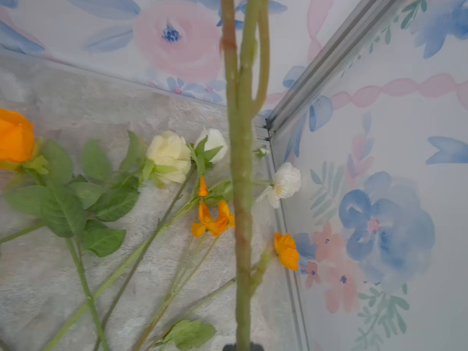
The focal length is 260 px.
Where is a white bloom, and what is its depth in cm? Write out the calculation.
Pixel: (168, 150)
Endpoints: (156, 165), (188, 149)
Apparent size = √((188 − 156)² + (165 − 149)²) = 36 px
Physical size ≈ 5.4 cm
Distance from the camera = focal length × physical size / apparent size = 260 × 5.4 / 36 = 39.0 cm
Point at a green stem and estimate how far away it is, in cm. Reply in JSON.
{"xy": [30, 228], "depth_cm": 30.1}
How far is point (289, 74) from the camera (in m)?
0.481
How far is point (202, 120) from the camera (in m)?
0.490
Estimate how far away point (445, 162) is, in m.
0.294
